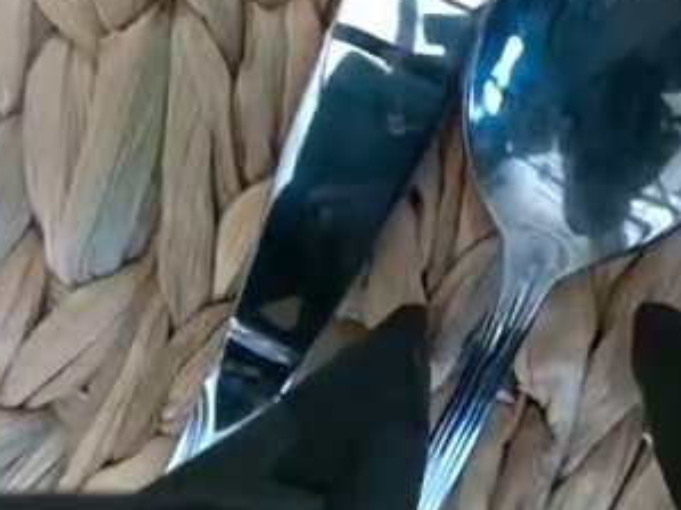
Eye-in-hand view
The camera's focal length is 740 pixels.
The nearer to the camera, of pixel column 37, row 19 and pixel column 668, row 30, is pixel column 668, row 30.
The range from the camera to the silver spoon at pixel column 647, row 19 is eighty-five millimetres.
From the silver spoon at pixel column 647, row 19 to the silver knife at pixel column 358, row 110 it is forty millimetres.
The camera is separated from the silver knife at pixel column 358, row 110 by one hundred two millimetres.
The additional distance from the camera to pixel column 151, row 360, beyond pixel column 613, row 187, is twenty-nine millimetres.
The direct distance between pixel column 151, row 360 and pixel column 347, row 174 works out to forty-four millimetres.
From the look of it, pixel column 347, row 174 is one hundred five millimetres from the camera.
